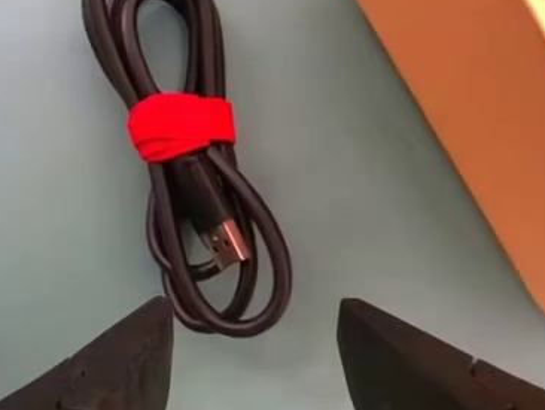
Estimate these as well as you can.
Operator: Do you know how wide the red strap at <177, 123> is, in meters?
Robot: I'd put it at 0.018 m.
